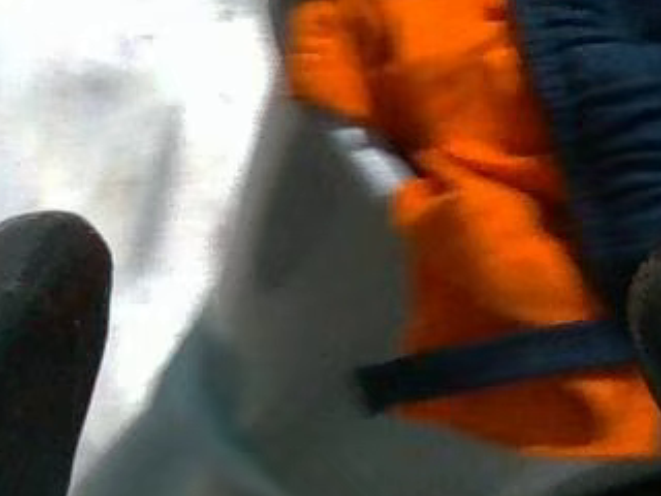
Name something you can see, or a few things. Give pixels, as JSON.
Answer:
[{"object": "dark band", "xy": [486, 366]}]

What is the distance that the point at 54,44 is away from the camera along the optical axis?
3.195 feet

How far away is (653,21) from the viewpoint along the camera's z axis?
268 millimetres

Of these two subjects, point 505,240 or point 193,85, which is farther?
point 193,85

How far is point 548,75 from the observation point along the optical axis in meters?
0.25

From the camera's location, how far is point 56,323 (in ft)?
0.26

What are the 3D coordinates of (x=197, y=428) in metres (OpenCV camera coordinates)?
(-0.084, 0.113, 0.526)

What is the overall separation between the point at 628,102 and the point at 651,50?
2.0 cm

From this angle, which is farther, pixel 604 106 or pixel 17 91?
pixel 17 91

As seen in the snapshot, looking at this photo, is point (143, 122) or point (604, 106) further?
point (143, 122)

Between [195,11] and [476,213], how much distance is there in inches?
36.67

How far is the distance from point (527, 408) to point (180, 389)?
33.9cm

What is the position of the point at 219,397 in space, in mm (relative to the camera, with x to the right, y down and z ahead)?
(-68, 92, 512)

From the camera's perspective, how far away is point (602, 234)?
0.23 m

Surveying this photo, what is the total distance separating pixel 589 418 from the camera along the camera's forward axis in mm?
216

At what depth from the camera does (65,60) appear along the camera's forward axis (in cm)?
96.7

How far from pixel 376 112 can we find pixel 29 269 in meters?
0.18

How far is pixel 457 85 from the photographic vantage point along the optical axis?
0.25 meters
